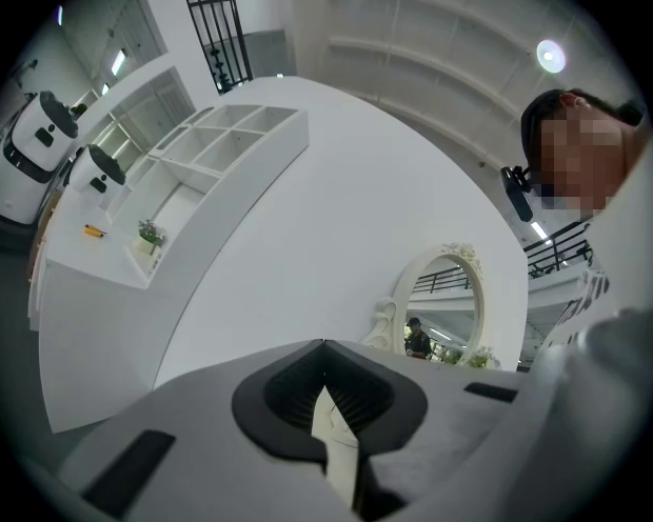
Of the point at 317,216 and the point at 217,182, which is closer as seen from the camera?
the point at 217,182

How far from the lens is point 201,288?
623 millimetres

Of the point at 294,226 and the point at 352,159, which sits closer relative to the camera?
the point at 294,226

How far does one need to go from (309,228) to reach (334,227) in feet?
0.39

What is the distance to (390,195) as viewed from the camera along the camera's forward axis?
818 mm

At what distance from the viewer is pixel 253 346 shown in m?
0.56

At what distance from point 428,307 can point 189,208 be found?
1372 millimetres

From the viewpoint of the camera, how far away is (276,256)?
26.95 inches

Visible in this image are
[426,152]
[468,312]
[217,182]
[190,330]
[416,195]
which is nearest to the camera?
[217,182]

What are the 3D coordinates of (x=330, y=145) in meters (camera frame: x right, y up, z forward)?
(0.027, 0.781, 0.938)

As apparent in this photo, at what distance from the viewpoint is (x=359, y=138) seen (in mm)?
985

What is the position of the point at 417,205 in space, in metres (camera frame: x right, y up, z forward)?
(0.517, 0.314, 0.807)

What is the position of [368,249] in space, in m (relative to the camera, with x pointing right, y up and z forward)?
(0.189, 0.051, 0.709)

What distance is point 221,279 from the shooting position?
2.106 feet

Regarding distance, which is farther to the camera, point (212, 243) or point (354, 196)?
point (354, 196)

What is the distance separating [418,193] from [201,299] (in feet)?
4.24

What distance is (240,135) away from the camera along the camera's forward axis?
651 millimetres

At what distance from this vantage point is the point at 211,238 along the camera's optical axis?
0.60 meters

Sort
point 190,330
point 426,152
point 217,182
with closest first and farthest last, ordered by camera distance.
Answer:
point 217,182
point 190,330
point 426,152

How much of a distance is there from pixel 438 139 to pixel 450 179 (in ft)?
13.72

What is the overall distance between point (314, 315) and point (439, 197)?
3.305ft

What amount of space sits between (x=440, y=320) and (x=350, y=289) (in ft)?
1.53

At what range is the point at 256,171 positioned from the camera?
2.142ft
